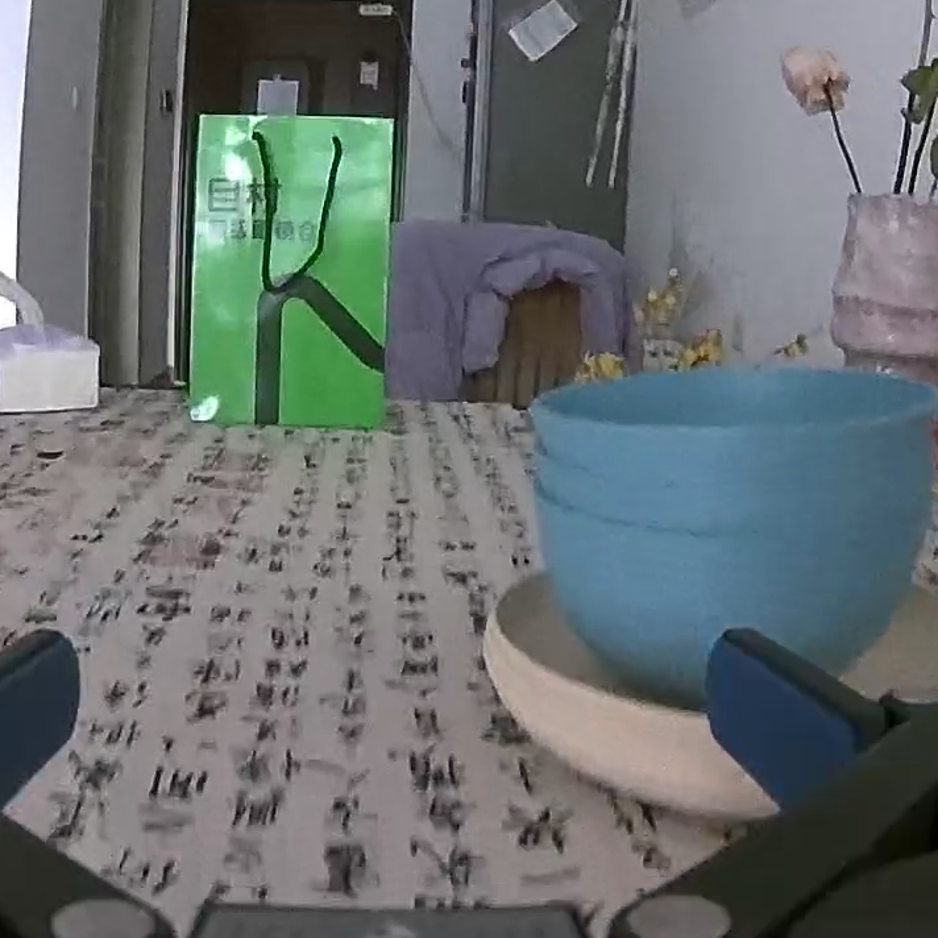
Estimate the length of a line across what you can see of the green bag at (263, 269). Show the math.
Actual span ≈ 17.9 cm
Edge pixels: (193, 267), (386, 273)
Apparent span = sqrt((386 - 193)^2 + (273 - 267)^2) = 193 px
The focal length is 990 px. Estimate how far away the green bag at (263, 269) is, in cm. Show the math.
Depth = focal length * actual span / apparent span = 990 * 17.9 / 193 = 91.8 cm
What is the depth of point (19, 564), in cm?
51.7
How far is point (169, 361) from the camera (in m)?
5.236
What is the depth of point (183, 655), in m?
0.423
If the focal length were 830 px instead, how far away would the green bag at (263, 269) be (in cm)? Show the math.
Depth = focal length * actual span / apparent span = 830 * 17.9 / 193 = 77.0 cm
